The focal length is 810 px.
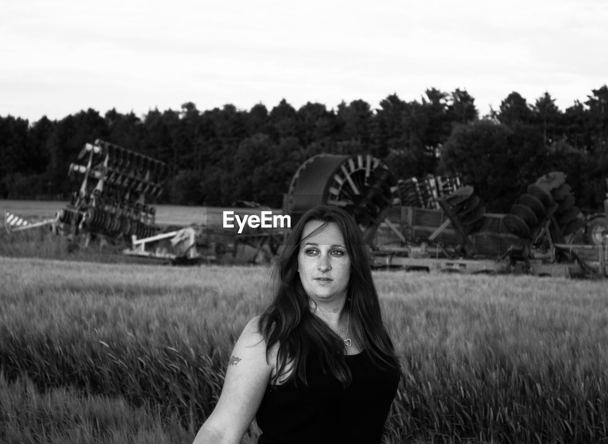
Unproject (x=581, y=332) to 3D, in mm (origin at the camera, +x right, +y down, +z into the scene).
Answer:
(2191, 874, 6398)

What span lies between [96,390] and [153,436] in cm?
209

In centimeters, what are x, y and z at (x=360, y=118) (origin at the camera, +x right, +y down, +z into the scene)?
(445, -814, 6371)

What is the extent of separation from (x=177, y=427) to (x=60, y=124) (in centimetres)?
6190

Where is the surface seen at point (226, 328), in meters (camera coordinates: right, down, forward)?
(-0.62, 0.84, 6.41)

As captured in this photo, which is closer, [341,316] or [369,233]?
[341,316]

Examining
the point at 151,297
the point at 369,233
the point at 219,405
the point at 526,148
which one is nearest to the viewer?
the point at 219,405

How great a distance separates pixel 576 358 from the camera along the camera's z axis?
5.20 meters

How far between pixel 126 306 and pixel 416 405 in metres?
3.89

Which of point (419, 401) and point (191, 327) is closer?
point (419, 401)

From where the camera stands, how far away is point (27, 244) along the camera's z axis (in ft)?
95.2

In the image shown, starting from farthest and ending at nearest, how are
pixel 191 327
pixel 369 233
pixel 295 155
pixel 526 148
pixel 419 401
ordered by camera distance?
pixel 295 155 → pixel 526 148 → pixel 369 233 → pixel 191 327 → pixel 419 401

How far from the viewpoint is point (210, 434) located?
2.47 m

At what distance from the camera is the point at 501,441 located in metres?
4.94

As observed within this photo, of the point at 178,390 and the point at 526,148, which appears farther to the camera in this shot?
the point at 526,148

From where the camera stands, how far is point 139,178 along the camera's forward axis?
30783 mm

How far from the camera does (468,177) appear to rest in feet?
148

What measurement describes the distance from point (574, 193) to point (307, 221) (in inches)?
1759

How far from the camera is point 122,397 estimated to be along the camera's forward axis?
598cm

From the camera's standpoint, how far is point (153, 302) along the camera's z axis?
8551 mm

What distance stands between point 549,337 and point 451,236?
65.0 feet

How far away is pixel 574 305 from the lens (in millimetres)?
9195

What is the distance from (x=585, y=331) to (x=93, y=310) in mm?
4518
